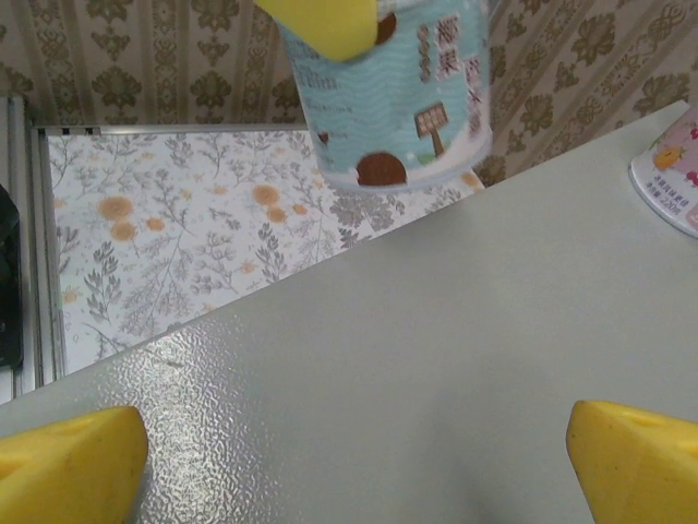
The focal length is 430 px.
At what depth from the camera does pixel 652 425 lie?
0.250 ft

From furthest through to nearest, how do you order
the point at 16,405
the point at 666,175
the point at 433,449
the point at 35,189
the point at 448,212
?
the point at 35,189 → the point at 666,175 → the point at 448,212 → the point at 433,449 → the point at 16,405

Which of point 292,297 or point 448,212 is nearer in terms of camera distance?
point 292,297

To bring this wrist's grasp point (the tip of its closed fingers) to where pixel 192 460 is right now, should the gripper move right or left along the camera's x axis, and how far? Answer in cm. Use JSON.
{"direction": "left", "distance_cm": 4.2}

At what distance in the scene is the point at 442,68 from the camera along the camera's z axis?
13.4 cm

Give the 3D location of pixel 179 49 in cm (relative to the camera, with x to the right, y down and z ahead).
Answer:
(-26.2, -32.1, 64.0)

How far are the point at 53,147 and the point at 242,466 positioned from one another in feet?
2.085

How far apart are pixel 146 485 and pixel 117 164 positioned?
23.54 inches

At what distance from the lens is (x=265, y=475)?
0.112 m

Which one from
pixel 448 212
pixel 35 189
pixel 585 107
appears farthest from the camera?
pixel 585 107

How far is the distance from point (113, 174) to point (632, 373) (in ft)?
2.051

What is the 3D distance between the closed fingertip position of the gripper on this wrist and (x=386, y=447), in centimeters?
3.9

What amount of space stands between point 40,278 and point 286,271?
280 mm

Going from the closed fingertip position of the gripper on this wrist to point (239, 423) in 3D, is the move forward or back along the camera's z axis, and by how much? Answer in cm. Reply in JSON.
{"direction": "forward", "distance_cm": 2.4}

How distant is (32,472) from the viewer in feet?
0.208

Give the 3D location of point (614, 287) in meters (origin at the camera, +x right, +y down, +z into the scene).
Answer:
(0.128, 0.013, 0.206)

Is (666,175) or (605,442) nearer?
(605,442)

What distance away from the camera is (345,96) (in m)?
0.137

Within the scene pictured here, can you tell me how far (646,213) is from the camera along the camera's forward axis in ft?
0.843

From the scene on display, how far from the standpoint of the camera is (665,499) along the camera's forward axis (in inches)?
2.61

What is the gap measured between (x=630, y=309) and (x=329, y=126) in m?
0.165

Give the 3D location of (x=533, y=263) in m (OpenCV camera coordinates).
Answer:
(0.084, 0.001, 0.197)

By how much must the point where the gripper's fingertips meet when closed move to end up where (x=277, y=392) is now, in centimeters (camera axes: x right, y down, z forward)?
(-2.3, 0.3, 3.2)

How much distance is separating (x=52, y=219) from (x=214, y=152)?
0.796 ft

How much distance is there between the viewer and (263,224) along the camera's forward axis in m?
0.610

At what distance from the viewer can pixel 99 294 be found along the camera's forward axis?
0.481 m

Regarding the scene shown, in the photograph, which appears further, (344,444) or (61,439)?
(344,444)
